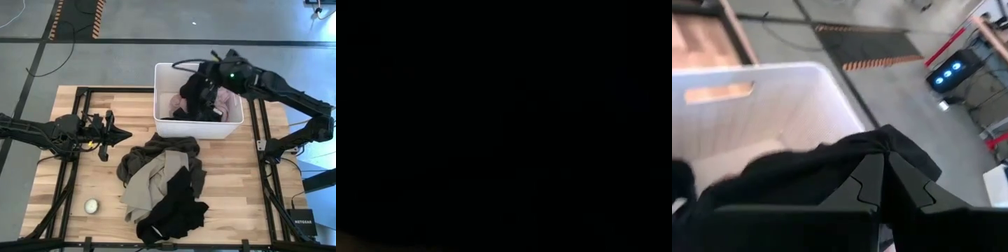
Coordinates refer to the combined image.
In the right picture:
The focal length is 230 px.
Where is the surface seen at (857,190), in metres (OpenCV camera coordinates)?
(0.005, 0.019, 0.065)

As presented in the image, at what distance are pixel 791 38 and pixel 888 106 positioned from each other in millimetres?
1000

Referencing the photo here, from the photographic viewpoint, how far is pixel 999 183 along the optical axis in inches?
78.69

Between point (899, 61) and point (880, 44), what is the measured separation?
0.958 ft

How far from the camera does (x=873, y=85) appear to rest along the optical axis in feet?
6.809

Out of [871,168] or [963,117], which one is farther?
[963,117]

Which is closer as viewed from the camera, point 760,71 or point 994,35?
point 760,71

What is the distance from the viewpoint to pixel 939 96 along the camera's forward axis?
2.579 metres

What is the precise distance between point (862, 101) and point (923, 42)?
6.131 feet

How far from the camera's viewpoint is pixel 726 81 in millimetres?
291

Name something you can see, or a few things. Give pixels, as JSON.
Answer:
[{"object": "black garment", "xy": [880, 142]}]

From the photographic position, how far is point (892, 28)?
291.8 cm

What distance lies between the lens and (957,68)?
2.249 meters

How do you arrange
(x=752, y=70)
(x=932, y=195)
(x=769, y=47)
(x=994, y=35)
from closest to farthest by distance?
(x=932, y=195), (x=752, y=70), (x=769, y=47), (x=994, y=35)

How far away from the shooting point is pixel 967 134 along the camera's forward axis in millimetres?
2473

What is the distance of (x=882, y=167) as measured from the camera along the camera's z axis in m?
0.083

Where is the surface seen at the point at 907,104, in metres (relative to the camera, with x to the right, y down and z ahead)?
(0.661, -0.217, 2.190)

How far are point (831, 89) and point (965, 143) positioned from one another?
2.429 metres
